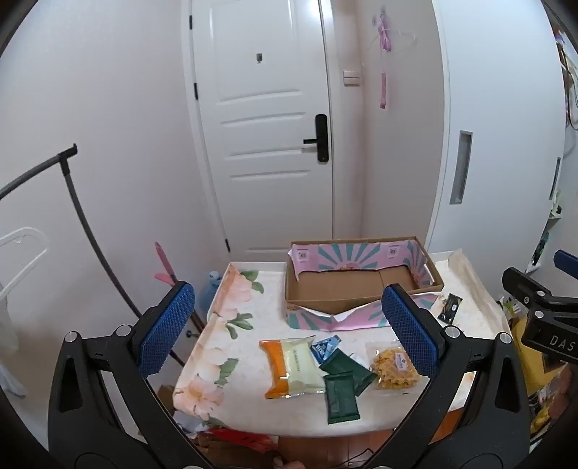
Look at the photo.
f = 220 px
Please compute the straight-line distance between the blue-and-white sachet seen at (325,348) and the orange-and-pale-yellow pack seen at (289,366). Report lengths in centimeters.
about 8.3 cm

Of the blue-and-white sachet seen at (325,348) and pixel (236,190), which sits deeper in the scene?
pixel (236,190)

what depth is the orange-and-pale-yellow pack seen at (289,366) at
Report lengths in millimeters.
about 308 mm

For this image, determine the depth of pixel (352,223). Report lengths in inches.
about 56.1 in

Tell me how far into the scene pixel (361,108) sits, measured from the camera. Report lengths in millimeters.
about 1065 mm

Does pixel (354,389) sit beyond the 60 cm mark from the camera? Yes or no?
no

